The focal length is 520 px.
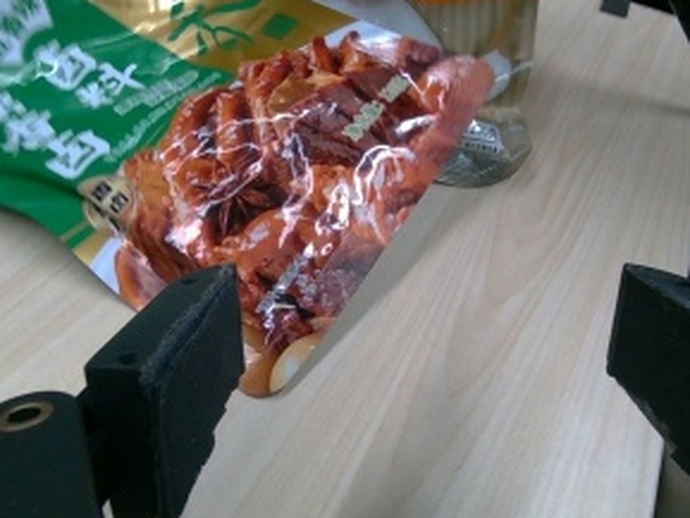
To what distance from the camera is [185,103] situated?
0.217 m

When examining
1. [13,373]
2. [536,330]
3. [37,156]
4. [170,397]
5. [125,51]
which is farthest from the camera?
[125,51]

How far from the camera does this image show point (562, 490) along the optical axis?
0.151 m

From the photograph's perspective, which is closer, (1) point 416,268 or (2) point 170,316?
(2) point 170,316

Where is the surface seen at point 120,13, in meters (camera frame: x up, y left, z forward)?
(0.118, 0.107, 0.255)

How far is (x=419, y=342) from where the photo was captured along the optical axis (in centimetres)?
18.2

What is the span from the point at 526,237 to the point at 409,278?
5.9 cm

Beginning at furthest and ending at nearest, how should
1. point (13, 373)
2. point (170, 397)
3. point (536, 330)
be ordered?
1. point (536, 330)
2. point (13, 373)
3. point (170, 397)

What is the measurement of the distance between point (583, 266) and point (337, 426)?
0.407 feet

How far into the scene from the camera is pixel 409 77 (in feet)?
0.731

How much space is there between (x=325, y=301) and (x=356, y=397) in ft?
0.112

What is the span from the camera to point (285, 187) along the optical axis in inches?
7.80

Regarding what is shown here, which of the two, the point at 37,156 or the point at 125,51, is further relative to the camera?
the point at 125,51

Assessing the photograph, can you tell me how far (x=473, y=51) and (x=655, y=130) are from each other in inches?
4.69

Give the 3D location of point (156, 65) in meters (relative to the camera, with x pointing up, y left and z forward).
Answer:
(0.085, 0.082, 0.234)

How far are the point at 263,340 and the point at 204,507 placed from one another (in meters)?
0.052

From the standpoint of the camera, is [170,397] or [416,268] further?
[416,268]

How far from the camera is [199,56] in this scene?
0.234 meters

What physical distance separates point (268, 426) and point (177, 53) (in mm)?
170

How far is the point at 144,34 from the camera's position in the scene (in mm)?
247

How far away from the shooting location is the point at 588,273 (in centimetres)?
20.8

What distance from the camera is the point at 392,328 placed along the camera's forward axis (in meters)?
0.185

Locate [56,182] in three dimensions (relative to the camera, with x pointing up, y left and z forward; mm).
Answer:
(29, 108, 202)
